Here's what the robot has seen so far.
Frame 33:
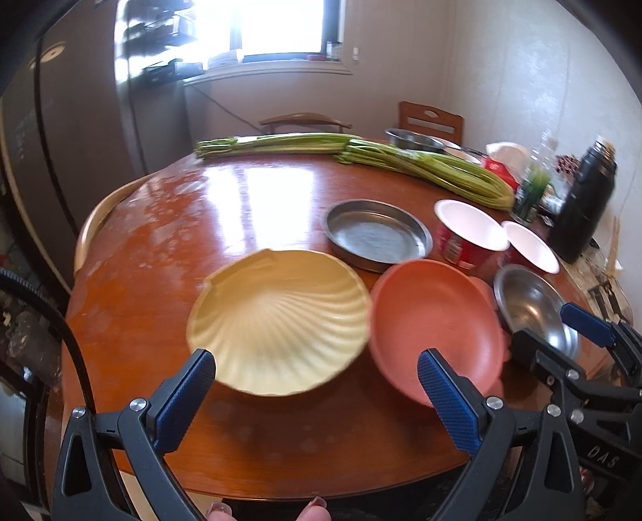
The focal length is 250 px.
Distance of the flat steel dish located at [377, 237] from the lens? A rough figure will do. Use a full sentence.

Seen from the camera, the flat steel dish located at [377, 237] lies at a depth of 31 cm.

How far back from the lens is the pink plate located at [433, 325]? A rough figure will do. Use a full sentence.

The photo places the pink plate located at [433, 325] at a depth of 22 cm.

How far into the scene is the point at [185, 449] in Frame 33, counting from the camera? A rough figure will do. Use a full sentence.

In camera coordinates, the point at [185, 449] in Frame 33 has a depth of 13 cm.

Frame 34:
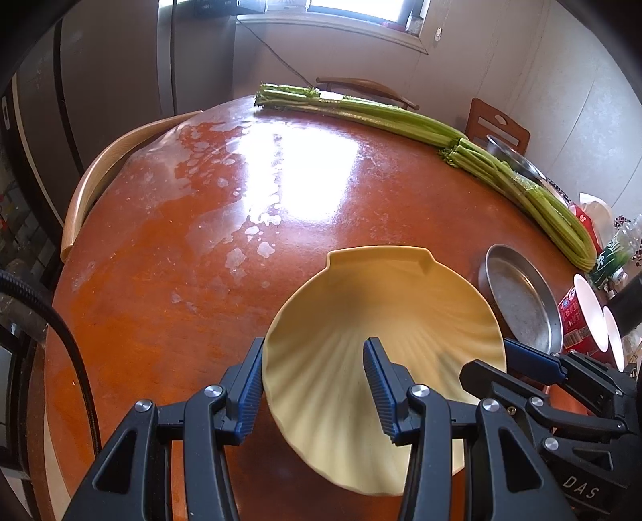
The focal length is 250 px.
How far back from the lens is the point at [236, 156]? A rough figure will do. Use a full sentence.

The camera depth at the point at [236, 156] is 25 cm.

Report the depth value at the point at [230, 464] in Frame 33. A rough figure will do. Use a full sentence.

The depth of the point at [230, 464] in Frame 33 is 13 cm.

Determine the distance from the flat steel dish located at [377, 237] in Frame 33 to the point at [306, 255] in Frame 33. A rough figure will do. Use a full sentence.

The flat steel dish located at [377, 237] in Frame 33 and the point at [306, 255] in Frame 33 sit about 12 cm from each other.

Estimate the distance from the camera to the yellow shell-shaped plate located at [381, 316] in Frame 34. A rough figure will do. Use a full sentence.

From where the picture was taken, the yellow shell-shaped plate located at [381, 316] in Frame 34 is about 15 cm away.

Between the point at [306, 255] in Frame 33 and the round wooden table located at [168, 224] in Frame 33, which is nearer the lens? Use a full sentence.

Between the round wooden table located at [168, 224] in Frame 33 and the point at [306, 255] in Frame 33, the one more in the foreground is the point at [306, 255] in Frame 33.

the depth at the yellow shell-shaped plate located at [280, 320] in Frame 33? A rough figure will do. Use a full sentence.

The camera sees the yellow shell-shaped plate located at [280, 320] in Frame 33 at a depth of 21 cm.

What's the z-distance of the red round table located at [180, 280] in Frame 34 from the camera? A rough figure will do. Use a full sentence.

The red round table located at [180, 280] in Frame 34 lies at roughly 15 cm from the camera.

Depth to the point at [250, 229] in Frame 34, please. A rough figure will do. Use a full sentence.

The camera sees the point at [250, 229] in Frame 34 at a depth of 19 cm.

